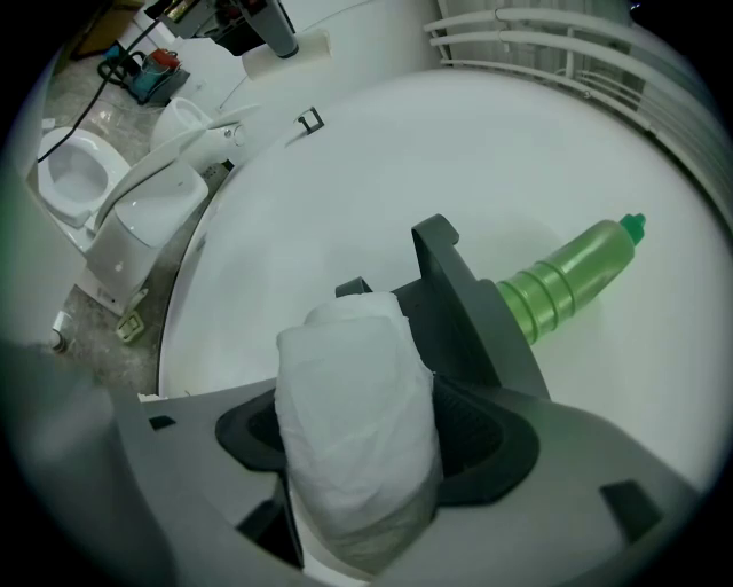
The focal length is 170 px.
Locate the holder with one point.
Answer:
(458, 308)

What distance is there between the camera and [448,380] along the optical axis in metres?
0.072

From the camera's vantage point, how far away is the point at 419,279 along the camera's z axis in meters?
0.191

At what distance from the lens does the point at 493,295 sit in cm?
7.6

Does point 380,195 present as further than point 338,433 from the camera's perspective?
Yes

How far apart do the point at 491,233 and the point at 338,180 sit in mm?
321

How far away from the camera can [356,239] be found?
9.80 inches

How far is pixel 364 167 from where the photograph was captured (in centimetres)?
32.8

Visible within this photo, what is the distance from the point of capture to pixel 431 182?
9.63 inches

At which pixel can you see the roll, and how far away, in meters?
(357, 431), 0.051 meters

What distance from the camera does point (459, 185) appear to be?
22.3cm

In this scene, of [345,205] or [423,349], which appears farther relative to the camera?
[345,205]

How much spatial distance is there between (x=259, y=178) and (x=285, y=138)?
617 millimetres

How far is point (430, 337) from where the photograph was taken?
0.164m

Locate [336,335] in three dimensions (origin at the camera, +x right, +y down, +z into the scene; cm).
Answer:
(-1.2, 1.7, 6.2)

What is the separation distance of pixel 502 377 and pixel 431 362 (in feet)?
0.322

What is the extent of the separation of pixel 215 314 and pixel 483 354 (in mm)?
473

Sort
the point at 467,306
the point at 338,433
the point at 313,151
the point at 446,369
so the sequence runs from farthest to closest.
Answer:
the point at 313,151
the point at 446,369
the point at 467,306
the point at 338,433

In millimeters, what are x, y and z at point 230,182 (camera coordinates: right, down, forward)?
(-975, -765, 919)
